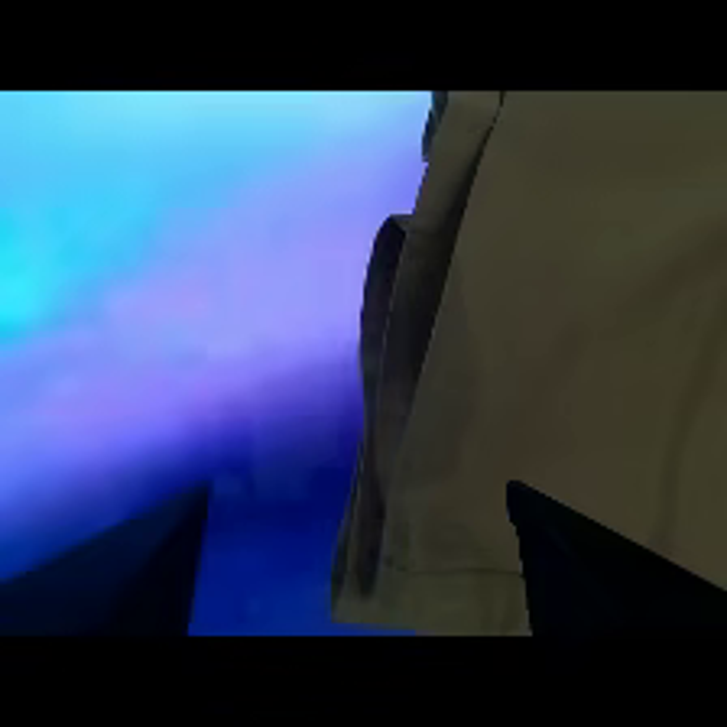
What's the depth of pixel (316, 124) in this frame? roughly 0.255 metres
